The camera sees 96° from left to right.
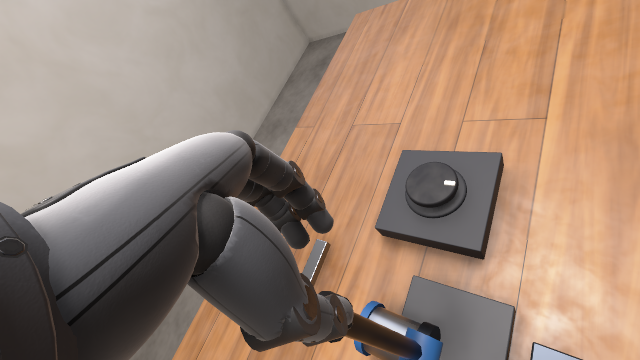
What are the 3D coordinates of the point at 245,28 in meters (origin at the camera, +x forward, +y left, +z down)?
(2.459, 0.630, -1.282)

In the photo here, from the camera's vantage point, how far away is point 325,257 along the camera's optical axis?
0.613 metres

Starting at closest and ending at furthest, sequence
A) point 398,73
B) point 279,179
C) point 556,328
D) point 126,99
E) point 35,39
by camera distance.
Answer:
point 279,179, point 556,328, point 398,73, point 35,39, point 126,99

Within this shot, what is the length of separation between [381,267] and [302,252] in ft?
0.630

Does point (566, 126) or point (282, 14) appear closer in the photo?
point (566, 126)

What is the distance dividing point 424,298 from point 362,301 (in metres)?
0.121

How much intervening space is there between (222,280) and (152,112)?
2.246m

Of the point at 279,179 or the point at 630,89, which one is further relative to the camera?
the point at 630,89

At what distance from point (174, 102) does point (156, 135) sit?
272mm

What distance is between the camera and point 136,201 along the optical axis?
66 mm

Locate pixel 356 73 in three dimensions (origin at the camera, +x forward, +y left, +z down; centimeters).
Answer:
(91.3, -11.5, -33.5)

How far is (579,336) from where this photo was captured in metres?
0.360

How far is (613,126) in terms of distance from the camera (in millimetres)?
461

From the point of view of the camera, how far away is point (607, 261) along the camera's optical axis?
0.383 metres

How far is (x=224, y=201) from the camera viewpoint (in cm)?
8.9

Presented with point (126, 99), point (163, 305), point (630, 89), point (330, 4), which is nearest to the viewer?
point (163, 305)

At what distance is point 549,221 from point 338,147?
0.473m

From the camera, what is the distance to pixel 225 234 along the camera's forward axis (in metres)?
0.083

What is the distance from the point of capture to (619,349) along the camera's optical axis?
13.30 inches

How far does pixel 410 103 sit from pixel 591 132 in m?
0.349

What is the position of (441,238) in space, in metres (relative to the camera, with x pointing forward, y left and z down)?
(0.470, -0.197, 0.095)

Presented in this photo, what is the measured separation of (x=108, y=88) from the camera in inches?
69.92

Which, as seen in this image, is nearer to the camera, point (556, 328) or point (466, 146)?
point (556, 328)
